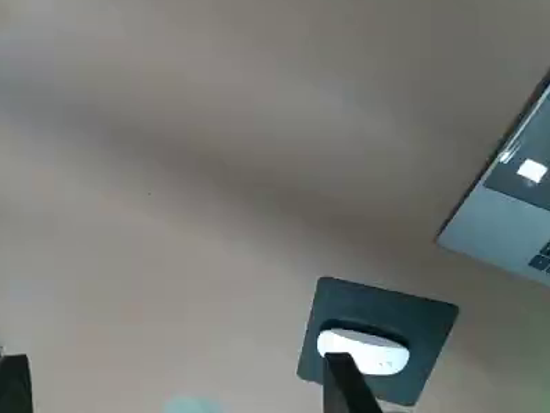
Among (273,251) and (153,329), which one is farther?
(153,329)

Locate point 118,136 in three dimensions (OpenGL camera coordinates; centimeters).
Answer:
(-17.8, 8.0, -59.2)

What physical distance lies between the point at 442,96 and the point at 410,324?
0.30 m

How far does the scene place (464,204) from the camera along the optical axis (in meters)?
0.56

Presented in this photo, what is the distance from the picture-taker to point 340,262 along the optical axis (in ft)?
2.11

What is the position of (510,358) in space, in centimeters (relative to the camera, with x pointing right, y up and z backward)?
(27.6, -17.8, -68.3)

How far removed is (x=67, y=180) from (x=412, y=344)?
475 mm

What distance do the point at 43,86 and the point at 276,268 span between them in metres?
0.35

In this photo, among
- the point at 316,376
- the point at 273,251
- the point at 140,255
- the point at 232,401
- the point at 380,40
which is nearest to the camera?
the point at 380,40

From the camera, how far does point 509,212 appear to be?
556 mm

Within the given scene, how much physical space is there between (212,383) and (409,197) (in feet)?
1.48

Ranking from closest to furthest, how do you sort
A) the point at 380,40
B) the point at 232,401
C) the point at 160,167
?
the point at 380,40
the point at 160,167
the point at 232,401

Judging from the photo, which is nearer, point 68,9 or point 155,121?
point 68,9

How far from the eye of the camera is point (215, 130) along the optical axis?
565 mm

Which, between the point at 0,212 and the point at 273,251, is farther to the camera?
the point at 0,212

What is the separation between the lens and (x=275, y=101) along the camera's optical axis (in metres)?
0.53

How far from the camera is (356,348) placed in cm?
70.4

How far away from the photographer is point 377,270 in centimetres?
64.0

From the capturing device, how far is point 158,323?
0.78m

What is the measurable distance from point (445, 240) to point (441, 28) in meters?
0.23

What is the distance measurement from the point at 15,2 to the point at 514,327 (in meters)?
0.65

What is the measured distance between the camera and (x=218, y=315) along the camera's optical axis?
0.74 meters

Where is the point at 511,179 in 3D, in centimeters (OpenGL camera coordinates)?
(22.1, 2.7, -53.3)
